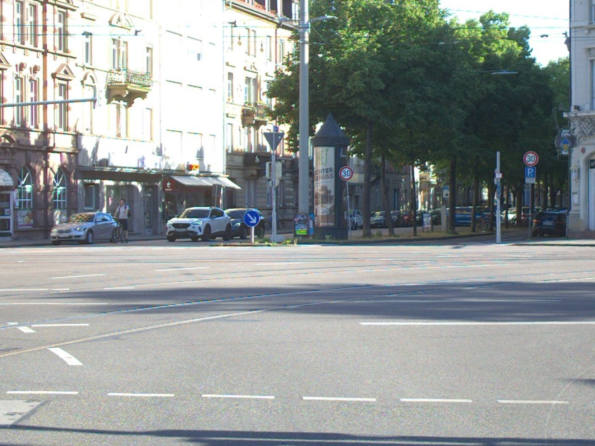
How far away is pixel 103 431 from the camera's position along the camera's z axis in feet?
30.9

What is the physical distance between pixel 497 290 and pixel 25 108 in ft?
166

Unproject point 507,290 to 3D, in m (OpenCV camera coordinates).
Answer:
(3.13, 1.00, 22.64)

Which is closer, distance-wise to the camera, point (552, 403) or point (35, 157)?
point (552, 403)

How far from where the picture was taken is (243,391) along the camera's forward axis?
1125 cm

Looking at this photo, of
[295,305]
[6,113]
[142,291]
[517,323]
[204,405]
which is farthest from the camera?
[6,113]

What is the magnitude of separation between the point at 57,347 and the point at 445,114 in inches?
2202

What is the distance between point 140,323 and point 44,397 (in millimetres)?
6038

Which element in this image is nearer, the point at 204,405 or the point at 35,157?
the point at 204,405

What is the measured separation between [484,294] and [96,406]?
12147 mm

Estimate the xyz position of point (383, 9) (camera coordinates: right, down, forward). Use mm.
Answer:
(3840, -9507, 67859)

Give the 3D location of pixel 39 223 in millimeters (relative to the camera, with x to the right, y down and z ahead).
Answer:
(-12290, 50, 72223)

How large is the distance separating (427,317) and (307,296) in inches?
140

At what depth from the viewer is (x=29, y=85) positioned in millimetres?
71033

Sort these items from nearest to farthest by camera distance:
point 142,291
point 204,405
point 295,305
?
point 204,405, point 295,305, point 142,291

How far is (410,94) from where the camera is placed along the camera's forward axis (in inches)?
2823

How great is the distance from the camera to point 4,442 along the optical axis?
882 centimetres

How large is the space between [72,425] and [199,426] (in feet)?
2.60

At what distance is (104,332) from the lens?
15.6 meters

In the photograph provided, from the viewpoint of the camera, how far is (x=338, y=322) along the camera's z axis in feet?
56.4

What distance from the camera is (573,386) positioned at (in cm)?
1190

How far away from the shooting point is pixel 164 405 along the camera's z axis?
1042cm

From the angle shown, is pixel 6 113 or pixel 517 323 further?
pixel 6 113
